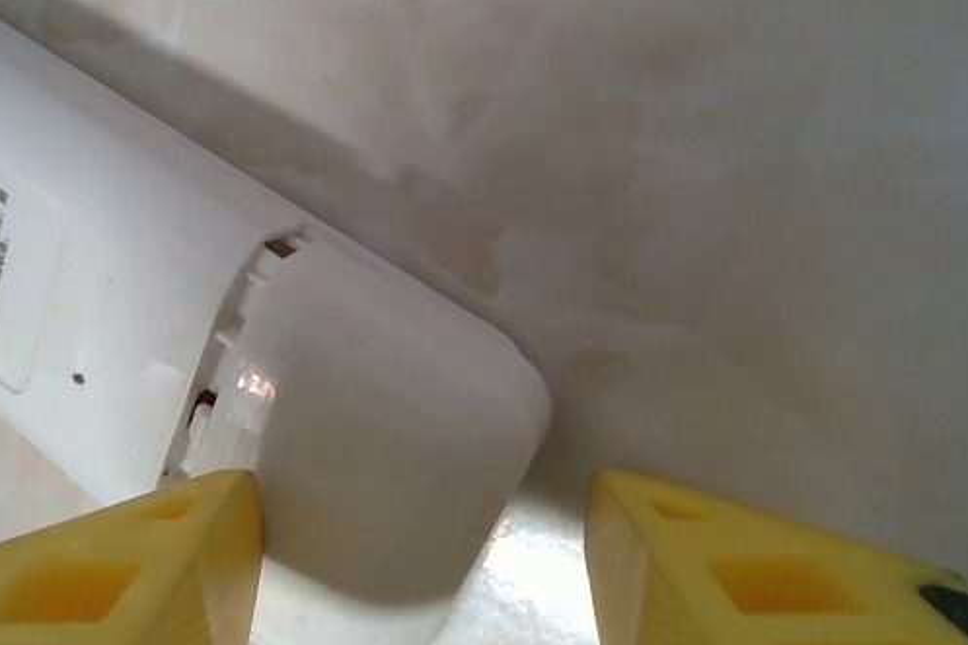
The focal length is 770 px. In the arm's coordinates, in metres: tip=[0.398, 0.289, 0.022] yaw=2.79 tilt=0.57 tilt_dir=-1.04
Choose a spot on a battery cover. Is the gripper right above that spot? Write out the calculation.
Battery cover: at (382, 425)
Where the gripper would land: (426, 508)
Error right in the image ≈ -0.002 m
Error up in the image ≈ 0.012 m
Image right, in the arm's axes = (cos(yaw), sin(yaw)) = (cos(2.79), sin(2.79)) = (-0.939, 0.344)
Image up, in the arm's axes = (-sin(yaw), cos(yaw)) = (-0.344, -0.939)
Move = error right × image right + error up × image up = -0.002 × (-0.939, 0.344) + 0.012 × (-0.344, -0.939) = (-0.002, -0.012) m
New position = tip + move = (0.398, 0.289) + (-0.002, -0.012) = (0.396, 0.277) m
Length of the move = √((-0.002)² + (-0.012)²) = 0.012 m
Lined up (within 0.02 m)? 0.012 < 0.02, so yes
